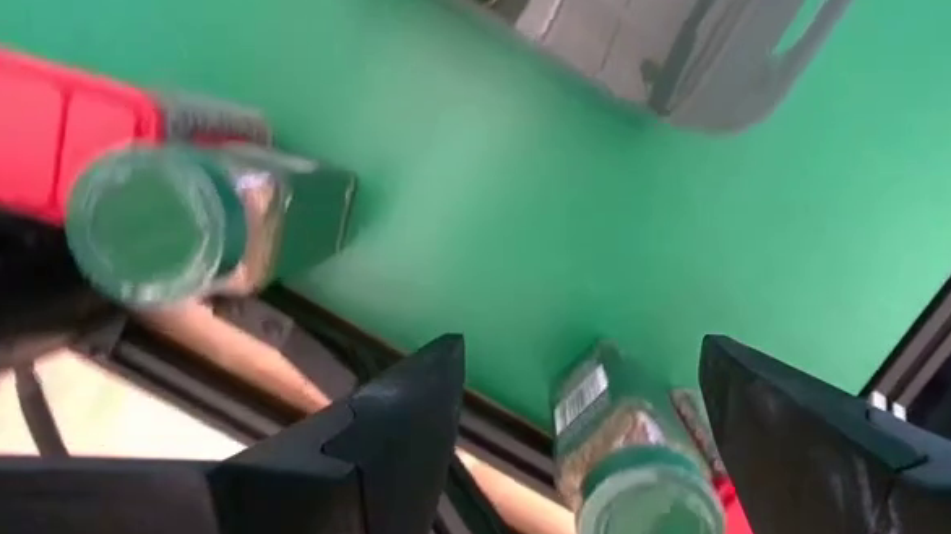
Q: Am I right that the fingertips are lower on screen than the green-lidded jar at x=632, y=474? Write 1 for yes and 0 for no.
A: 0
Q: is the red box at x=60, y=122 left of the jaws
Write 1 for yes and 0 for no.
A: 1
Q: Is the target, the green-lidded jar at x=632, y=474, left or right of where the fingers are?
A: Right
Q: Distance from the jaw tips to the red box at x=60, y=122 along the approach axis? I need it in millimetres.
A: 71 millimetres
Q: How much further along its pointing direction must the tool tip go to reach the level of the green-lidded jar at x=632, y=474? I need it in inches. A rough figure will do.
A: 1 inch
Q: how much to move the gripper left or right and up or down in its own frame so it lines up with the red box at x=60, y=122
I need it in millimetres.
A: Left by 154 millimetres, up by 42 millimetres
